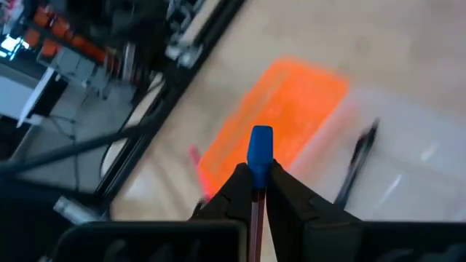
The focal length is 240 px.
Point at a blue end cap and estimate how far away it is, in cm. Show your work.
Pixel: (261, 142)
Edge pixels: (247, 157), (272, 157)
Span in pixels = 272 − 247 = 25 px
Physical span ≈ 1.1 cm
Distance from the camera = focal length × physical span / span in pixels = 240 × 1.1 / 25 = 10.6 cm
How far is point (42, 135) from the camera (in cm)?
350.9
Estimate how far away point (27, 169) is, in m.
0.444
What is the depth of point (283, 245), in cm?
7.4
